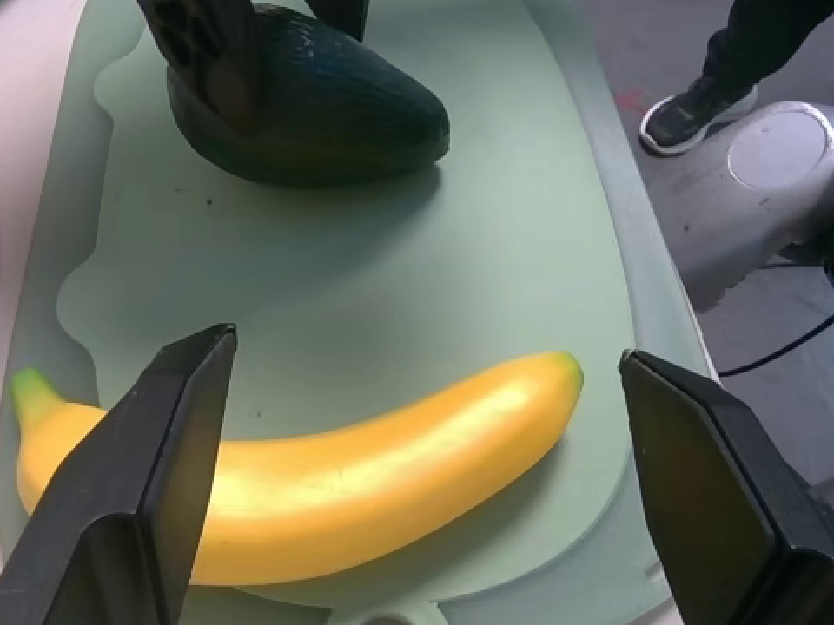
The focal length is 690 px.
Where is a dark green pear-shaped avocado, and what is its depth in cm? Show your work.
Position in the image: (343, 118)
Opposite edges: (267, 181), (350, 37)
Span in the image = sqrt((350 - 267)^2 + (181 - 37)^2) = 166 px
True span ≈ 5.3 cm
Distance = focal length * true span / span in the image = 690 * 5.3 / 166 = 22.0 cm
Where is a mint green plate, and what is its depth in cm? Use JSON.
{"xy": [369, 296], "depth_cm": 22.2}
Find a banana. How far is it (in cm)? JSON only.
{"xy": [304, 506], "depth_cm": 15.8}
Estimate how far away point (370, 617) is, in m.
0.173
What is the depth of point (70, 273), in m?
0.226
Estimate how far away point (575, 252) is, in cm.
23.0
